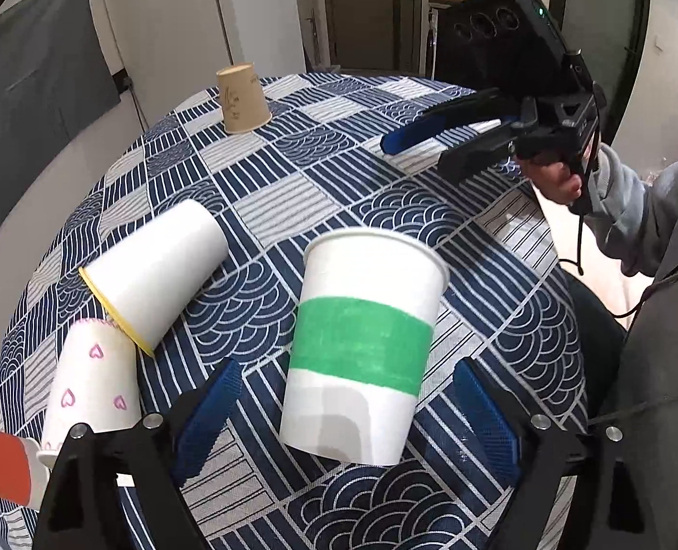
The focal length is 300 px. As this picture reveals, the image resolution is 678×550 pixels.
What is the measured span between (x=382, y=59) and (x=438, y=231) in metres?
2.900

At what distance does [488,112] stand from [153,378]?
1.021 feet

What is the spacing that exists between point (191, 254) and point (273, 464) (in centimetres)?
13.2

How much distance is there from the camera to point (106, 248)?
9.41 inches

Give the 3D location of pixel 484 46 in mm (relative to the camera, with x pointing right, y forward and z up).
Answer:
(105, 147, 169)

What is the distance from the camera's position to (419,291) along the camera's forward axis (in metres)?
0.118

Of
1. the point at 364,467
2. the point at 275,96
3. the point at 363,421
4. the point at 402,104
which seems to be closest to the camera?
the point at 363,421

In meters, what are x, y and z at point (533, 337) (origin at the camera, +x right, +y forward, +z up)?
(0.125, 0.157, -0.040)

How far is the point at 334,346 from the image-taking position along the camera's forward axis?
11.1 cm

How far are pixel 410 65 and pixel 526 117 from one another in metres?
2.910

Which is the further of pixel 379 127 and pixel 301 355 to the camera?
pixel 379 127

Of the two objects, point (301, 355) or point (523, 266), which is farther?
point (523, 266)

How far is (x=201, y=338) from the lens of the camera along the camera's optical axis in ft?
0.580

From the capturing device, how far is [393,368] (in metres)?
0.109

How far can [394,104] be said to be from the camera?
0.365 meters

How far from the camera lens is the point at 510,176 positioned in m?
0.254

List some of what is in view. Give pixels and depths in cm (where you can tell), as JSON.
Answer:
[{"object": "green band", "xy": [363, 343]}, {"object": "blue patterned tablecloth", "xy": [299, 171], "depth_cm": 27.4}, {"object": "brown cup", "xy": [242, 98], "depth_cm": 30.8}, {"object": "heart-printed cup", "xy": [90, 386]}]

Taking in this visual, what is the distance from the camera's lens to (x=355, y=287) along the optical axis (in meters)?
0.115
